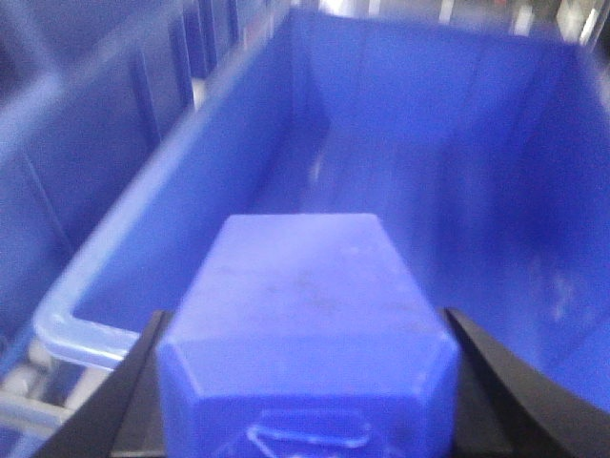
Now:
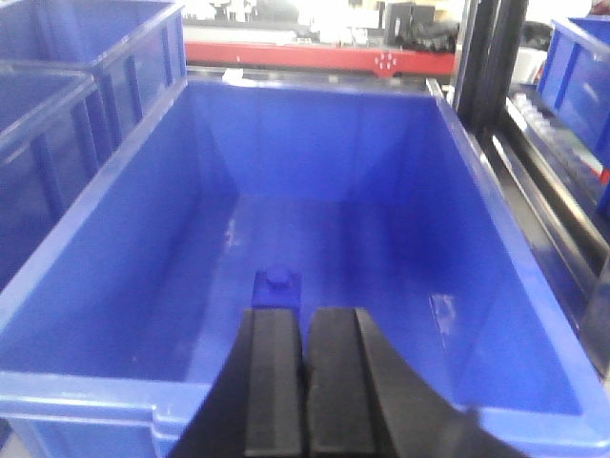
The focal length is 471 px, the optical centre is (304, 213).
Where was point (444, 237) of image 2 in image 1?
[562, 210]
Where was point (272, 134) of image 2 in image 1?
[375, 65]
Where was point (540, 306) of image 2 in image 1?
out of view
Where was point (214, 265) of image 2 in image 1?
[301, 206]
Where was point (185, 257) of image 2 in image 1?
[273, 193]
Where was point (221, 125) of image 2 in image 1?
[321, 51]
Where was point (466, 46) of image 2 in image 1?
out of view
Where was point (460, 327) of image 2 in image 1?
[565, 317]
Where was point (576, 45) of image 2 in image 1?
out of view
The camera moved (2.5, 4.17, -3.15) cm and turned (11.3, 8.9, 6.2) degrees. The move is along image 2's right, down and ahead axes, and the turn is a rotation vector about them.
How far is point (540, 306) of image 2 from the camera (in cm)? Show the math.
Same point in image 1: out of view, so can't triangulate
Depth by eye ~ 30.3 cm
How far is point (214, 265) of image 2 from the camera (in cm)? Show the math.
Same point in image 1: (301, 206)
Lens distortion: small
Corrected for the turn = (301, 206) rotated by (-11.3, -8.9, -6.2) degrees = (231, 305)
Parallax in y = 305 - 265 = 40 px
Pixels from centre = 305 - 213 = 92 px
Depth = (focal length * move down - pixels from centre * move ahead) / parallax = (471 * 4.17 - 92 * (-3.15)) / 40 = (1964.07 - (-289.8)) / 40 = 2253.87 / 40 = 56.3 cm
